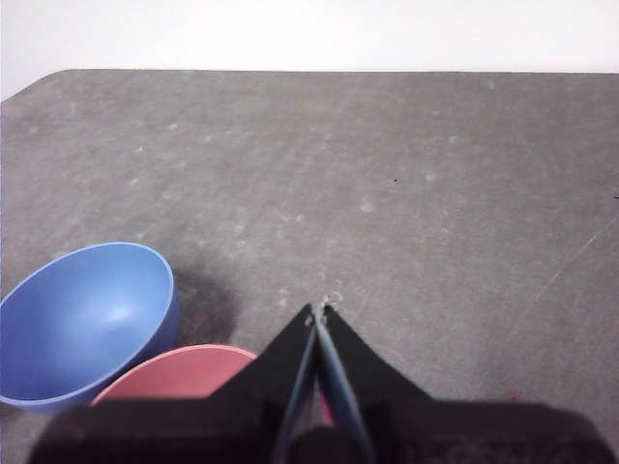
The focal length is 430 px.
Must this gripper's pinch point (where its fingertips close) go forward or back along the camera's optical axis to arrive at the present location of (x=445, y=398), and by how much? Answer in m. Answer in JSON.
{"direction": "forward", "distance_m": 0.188}

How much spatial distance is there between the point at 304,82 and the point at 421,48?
0.640ft

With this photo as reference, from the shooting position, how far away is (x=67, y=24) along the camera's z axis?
2.815 feet

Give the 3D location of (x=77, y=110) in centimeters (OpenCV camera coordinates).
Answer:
(-42.2, -21.2, 77.3)

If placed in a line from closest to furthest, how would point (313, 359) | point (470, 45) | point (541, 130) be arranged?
point (313, 359)
point (541, 130)
point (470, 45)

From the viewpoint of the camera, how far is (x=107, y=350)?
38.4 cm

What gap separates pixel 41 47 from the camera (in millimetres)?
915

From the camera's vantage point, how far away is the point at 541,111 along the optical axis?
0.57m

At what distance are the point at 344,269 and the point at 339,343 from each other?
1.063 ft

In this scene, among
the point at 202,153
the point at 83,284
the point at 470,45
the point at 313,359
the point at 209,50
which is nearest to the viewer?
the point at 313,359

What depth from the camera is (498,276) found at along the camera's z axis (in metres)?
0.39

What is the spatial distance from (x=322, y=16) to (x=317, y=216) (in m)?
0.39

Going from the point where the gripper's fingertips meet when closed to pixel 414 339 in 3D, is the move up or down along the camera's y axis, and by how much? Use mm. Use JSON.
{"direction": "down", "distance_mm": 64}

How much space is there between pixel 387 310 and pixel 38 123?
0.71 metres

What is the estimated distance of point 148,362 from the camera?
292mm

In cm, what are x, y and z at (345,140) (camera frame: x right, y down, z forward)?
(3.9, -12.2, 59.0)

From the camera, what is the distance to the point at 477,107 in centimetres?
60.2

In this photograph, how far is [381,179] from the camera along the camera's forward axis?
0.52 meters

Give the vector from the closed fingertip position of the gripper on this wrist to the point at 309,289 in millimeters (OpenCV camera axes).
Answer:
(-7, 30, 279)

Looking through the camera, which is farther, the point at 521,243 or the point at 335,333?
the point at 521,243

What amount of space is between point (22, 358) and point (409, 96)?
0.57 metres

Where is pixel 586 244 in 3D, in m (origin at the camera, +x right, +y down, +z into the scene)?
(0.249, 0.012, 0.406)

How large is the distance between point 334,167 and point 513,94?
285 millimetres

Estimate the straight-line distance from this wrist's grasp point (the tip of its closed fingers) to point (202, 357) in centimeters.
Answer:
19.5

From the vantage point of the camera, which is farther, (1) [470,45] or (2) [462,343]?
(1) [470,45]

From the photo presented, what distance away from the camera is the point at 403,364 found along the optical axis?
34.5 cm

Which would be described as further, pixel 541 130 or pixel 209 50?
pixel 209 50
